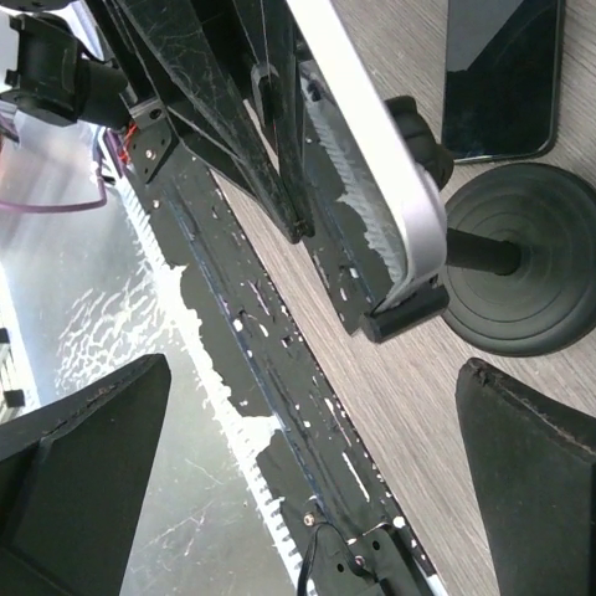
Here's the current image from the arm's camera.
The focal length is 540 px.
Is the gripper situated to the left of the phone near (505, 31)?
Yep
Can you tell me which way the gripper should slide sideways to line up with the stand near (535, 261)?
Right
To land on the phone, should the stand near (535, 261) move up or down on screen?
Up
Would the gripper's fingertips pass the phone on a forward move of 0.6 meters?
Yep
